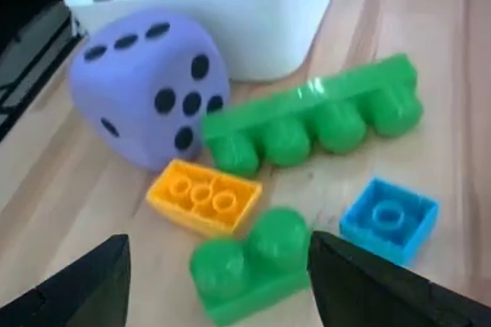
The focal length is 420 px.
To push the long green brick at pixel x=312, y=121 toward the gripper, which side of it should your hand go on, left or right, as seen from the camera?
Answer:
right
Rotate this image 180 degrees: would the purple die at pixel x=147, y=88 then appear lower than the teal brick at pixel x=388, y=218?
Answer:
yes
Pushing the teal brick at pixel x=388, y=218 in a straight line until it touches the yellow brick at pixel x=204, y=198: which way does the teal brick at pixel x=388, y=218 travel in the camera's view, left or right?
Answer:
left
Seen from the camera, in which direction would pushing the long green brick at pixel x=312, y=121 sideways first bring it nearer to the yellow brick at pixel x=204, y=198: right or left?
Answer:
left
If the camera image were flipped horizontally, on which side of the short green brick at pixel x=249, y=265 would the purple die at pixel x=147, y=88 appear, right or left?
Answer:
right
